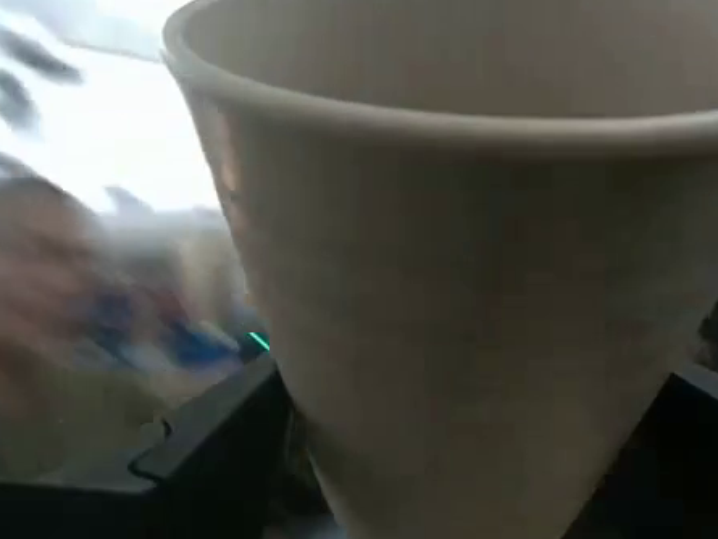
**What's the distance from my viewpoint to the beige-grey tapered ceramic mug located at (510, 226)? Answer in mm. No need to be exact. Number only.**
46

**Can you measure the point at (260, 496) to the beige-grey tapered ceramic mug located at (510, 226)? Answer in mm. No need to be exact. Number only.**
70

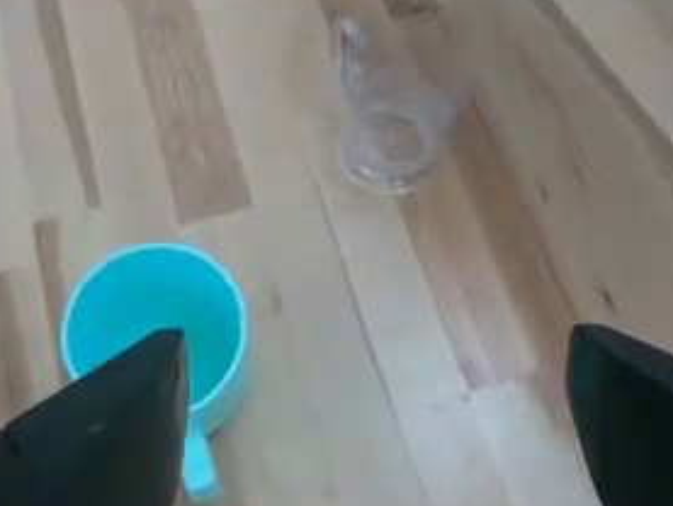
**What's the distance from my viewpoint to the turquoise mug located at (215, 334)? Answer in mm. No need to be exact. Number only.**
412

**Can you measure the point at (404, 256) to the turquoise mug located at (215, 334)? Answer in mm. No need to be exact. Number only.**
133

